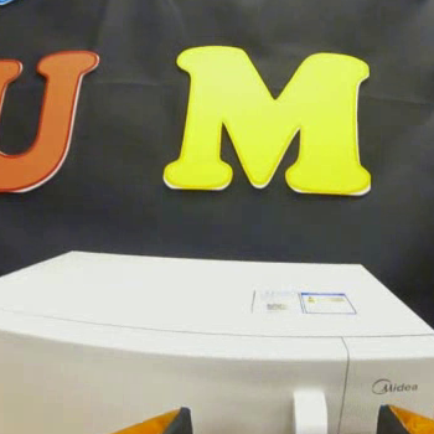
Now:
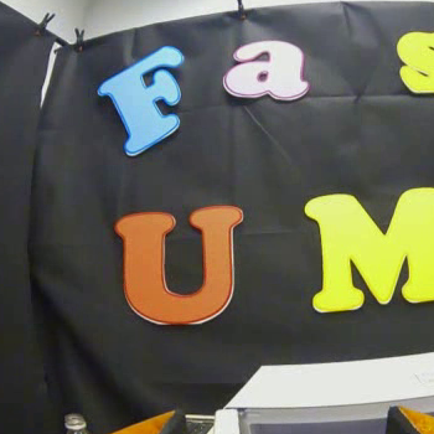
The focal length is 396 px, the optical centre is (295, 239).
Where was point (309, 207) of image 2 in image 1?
[183, 57]
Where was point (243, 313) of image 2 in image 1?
[79, 183]
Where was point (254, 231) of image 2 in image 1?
[109, 80]
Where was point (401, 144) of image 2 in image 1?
[321, 4]
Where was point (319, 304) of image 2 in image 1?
[171, 177]
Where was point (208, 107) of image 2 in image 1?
out of view
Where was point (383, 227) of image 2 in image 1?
[275, 91]
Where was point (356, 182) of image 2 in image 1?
[252, 37]
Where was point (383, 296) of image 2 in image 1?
[259, 178]
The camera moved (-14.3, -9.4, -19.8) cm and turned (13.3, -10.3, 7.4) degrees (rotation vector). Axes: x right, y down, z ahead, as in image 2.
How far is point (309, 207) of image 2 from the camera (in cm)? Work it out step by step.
Match in image 1: (183, 57)
Lens distortion: too large to triangulate
Depth by eye ≈ 86.6 cm
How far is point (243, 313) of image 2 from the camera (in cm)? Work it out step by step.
Match in image 1: (79, 183)
Lens distortion: too large to triangulate
Depth by eye ≈ 82.0 cm
